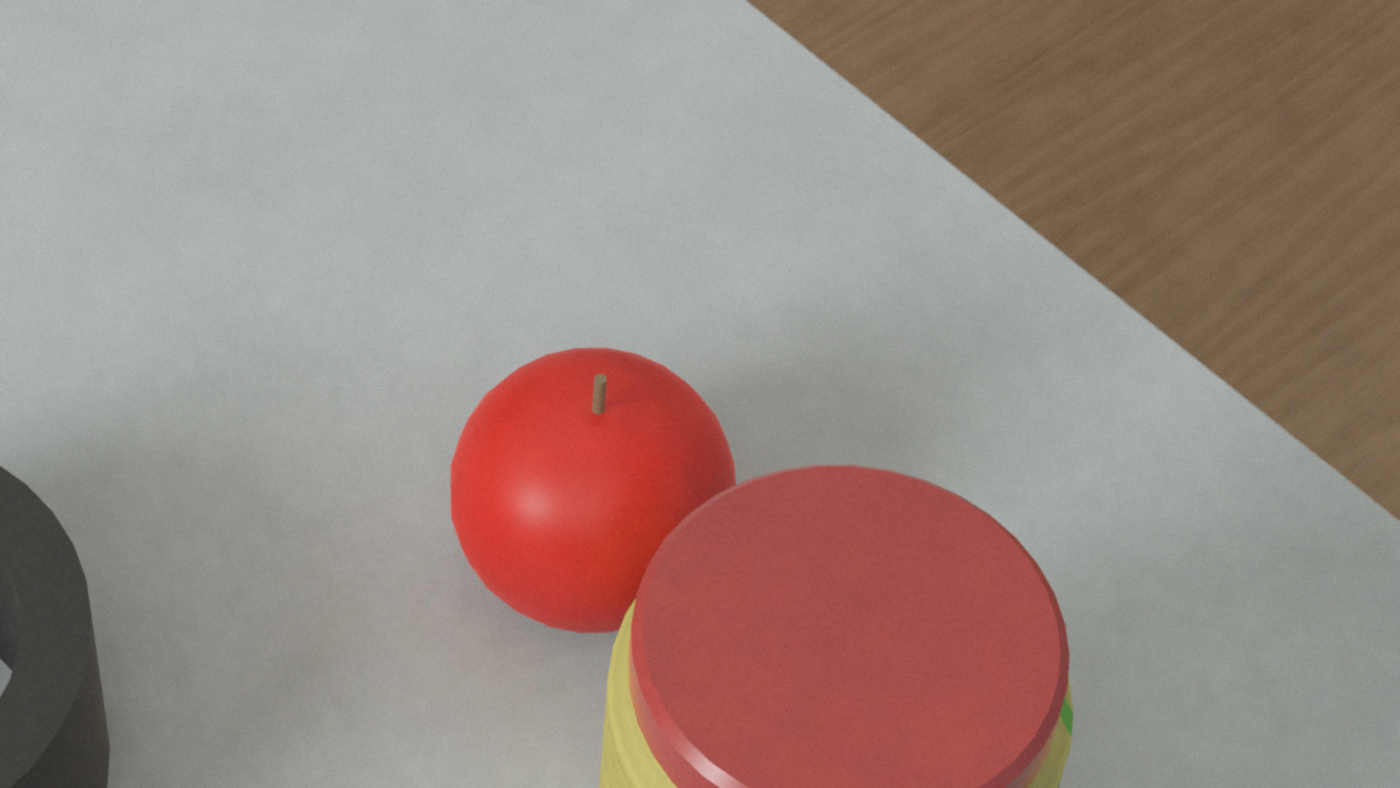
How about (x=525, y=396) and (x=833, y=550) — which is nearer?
(x=833, y=550)

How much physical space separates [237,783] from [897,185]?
22.2 cm

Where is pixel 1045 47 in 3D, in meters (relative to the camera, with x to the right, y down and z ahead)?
(0.202, -0.202, 1.944)

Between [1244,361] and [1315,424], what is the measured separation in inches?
2.11

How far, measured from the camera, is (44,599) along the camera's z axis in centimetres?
64.9

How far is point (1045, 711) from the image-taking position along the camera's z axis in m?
0.591

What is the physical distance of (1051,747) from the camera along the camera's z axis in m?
0.606

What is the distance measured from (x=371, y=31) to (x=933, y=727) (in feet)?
0.972

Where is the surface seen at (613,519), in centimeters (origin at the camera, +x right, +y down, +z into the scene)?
(-1.7, 2.5, 67.0)

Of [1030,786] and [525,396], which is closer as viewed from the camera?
[1030,786]

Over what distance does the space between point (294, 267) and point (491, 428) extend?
0.345ft

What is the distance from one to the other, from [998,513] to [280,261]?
175mm

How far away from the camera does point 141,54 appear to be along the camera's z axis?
0.804 meters

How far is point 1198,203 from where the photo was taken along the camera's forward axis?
1876 millimetres

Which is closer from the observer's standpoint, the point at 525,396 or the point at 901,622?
the point at 901,622

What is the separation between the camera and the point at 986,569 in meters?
0.609

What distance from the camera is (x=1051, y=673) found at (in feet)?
1.954

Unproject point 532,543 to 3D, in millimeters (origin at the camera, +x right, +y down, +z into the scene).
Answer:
(-34, 30, 673)

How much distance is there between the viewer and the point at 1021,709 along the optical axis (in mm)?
591

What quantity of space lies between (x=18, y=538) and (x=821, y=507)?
6.41 inches

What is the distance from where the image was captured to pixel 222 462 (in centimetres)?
73.1
